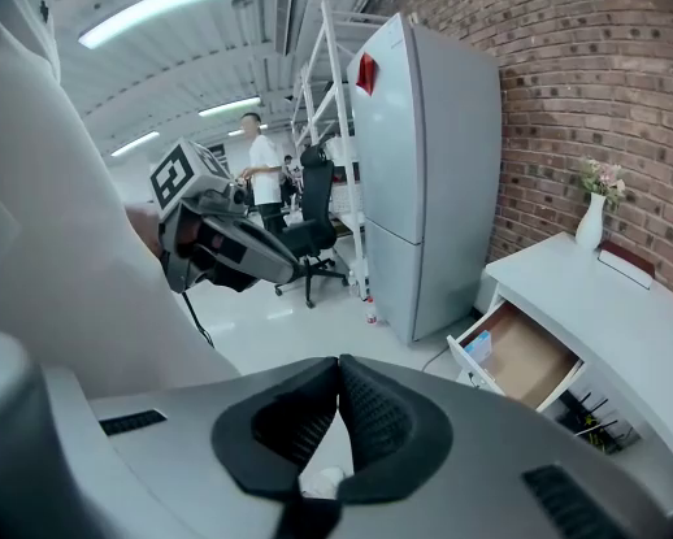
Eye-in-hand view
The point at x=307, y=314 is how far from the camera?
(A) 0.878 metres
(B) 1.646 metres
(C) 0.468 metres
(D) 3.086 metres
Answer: B
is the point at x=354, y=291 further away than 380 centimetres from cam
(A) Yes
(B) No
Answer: B
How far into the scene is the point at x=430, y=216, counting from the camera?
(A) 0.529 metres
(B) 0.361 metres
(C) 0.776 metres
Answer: C
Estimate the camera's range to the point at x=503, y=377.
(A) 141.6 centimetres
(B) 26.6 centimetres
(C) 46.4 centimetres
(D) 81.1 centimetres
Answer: C
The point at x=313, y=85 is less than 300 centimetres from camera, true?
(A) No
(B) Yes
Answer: B
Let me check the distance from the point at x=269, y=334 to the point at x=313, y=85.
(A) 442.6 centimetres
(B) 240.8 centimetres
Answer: B
